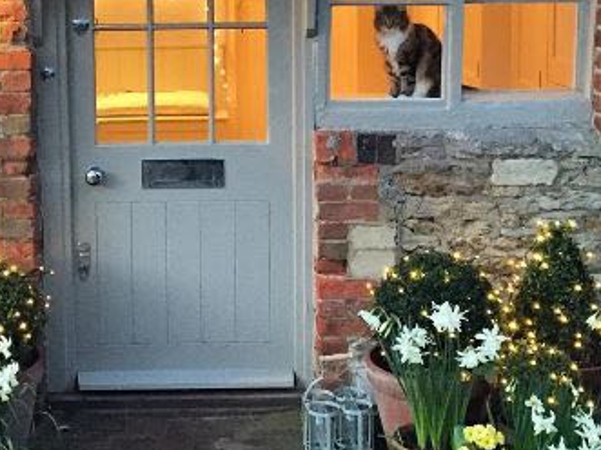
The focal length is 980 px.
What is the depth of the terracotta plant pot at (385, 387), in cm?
395.7
